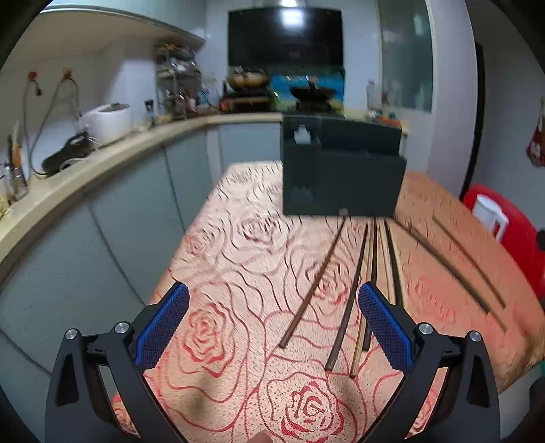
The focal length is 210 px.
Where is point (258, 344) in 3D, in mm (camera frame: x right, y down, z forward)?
(-13, 111, 175)

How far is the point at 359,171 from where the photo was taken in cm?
30.1

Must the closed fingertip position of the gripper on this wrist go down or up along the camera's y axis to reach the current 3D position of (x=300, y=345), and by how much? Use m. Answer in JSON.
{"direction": "down", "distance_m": 0.076}

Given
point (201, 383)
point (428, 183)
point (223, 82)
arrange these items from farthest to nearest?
point (223, 82) → point (428, 183) → point (201, 383)

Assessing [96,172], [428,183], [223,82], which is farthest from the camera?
[223,82]

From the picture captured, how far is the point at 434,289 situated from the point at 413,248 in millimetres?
87

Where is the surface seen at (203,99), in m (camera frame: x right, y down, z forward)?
(-0.527, -0.969, 1.332)

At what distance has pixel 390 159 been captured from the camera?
28.4 cm

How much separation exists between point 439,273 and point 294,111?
126.1cm

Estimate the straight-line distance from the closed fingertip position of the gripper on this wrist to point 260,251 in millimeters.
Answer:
156

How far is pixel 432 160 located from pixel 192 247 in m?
1.103

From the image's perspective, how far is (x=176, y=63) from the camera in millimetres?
966

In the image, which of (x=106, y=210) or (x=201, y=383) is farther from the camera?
(x=106, y=210)

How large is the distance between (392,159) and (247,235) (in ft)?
0.860

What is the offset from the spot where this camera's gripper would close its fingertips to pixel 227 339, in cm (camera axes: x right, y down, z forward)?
(-4.3, 7.4, 4.7)

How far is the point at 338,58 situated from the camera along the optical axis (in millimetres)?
1113

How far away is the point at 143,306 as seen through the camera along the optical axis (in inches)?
25.34

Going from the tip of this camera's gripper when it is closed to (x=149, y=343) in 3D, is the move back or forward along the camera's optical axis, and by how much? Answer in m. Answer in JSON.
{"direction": "back", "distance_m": 0.069}

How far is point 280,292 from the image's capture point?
227 mm

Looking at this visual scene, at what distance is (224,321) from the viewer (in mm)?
196

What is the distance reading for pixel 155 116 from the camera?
3.312ft

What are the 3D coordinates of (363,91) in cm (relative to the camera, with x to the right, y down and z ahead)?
(73.1, -107.7, 131.1)

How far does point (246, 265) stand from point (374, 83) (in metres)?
1.751

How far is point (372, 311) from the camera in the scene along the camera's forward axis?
91mm

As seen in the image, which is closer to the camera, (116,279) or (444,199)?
(444,199)

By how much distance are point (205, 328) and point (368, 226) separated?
287mm

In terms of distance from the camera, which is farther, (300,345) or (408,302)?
(408,302)
